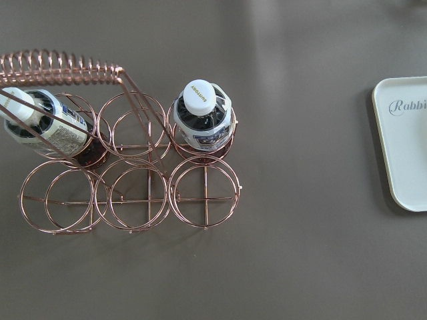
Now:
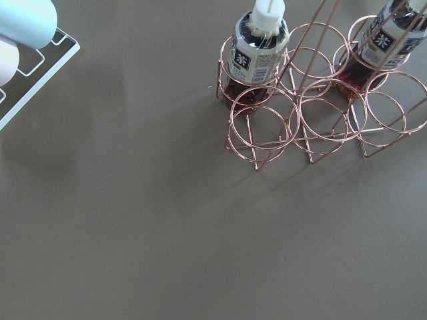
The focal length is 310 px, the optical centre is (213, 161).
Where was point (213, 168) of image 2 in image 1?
[48, 222]
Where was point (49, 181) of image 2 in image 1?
out of view
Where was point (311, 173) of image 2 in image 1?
[147, 238]
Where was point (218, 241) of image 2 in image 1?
[37, 299]
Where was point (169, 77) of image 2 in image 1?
hidden
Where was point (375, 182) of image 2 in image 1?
[211, 255]
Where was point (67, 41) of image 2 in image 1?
out of view
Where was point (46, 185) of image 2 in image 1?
out of view
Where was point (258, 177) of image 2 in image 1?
[91, 237]
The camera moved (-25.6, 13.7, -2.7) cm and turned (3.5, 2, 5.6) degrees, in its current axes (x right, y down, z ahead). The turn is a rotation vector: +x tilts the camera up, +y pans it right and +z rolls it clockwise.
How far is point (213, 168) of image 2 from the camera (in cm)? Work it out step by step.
Match in image 1: (48, 222)
Lens distortion: small
Without the rotation = (48, 222) rotated by (-3.5, -2, -5.6) degrees = (39, 260)
Disparity in x = 39 − 213 = -174 px
Pixels from centre = 39 − 213 = -174 px
Depth = (focal length × move right − pixels from centre × move ahead) / disparity = (310 × (-25.6) − (-174) × (-2.7)) / (-174) = (-7936 − 469.8) / (-174) = -8405.8 / (-174) = 48.3 cm
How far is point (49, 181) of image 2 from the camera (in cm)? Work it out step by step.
Match in image 1: out of view, so can't triangulate
Depth ≈ 47.4 cm
